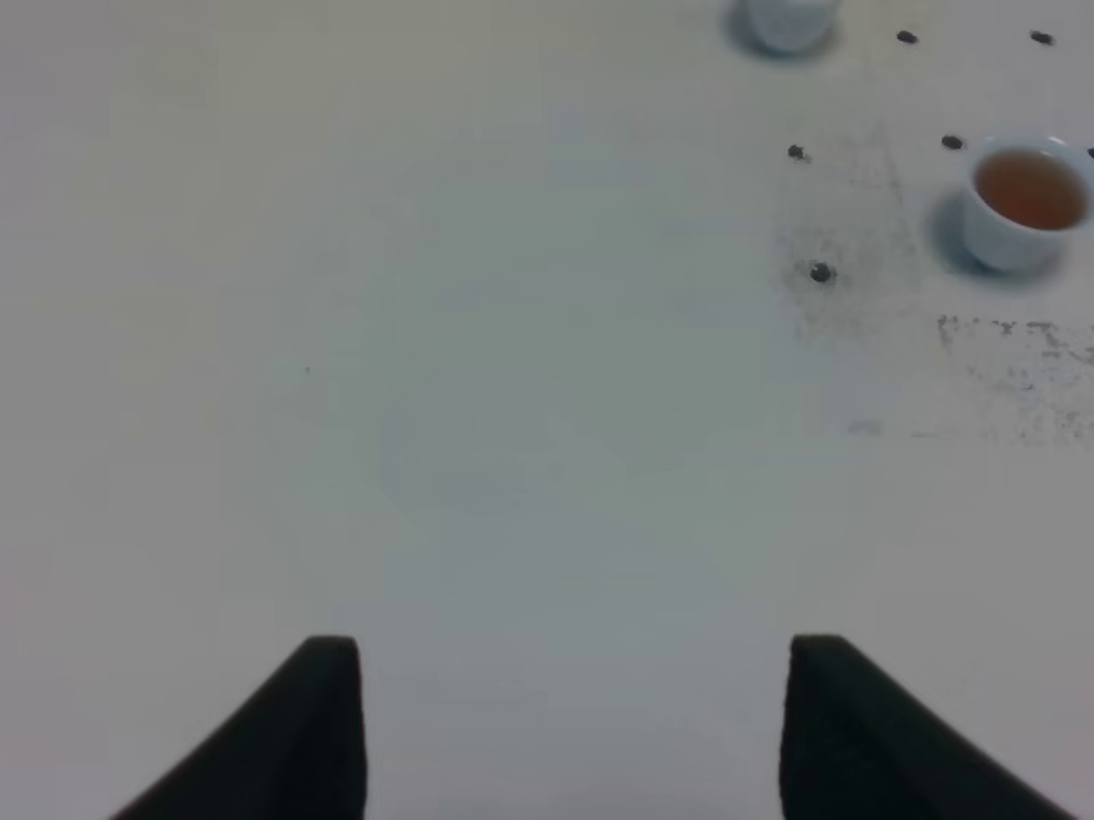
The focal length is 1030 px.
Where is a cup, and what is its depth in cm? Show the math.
Position in the image: (1004, 243)
Opposite edges: (1028, 137), (1028, 269)
Size in pixels = 269 - 137 = 132 px
Real size ≈ 5.5 cm
Depth = focal length · real size / size in pixels = 1030 · 5.5 / 132 = 42.9 cm
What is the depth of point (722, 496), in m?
0.392
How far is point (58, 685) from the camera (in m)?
0.342
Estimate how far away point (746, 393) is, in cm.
41.8
